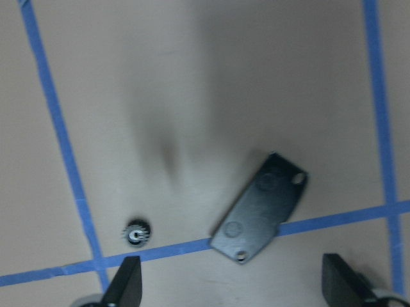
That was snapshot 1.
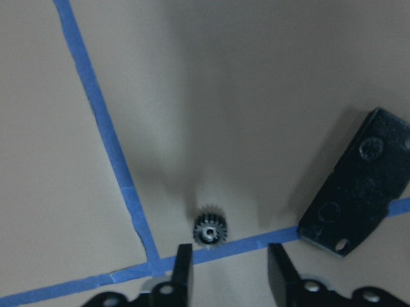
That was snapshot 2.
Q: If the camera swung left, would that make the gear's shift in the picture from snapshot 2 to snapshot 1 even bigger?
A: no
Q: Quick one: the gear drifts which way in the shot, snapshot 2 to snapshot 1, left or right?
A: left
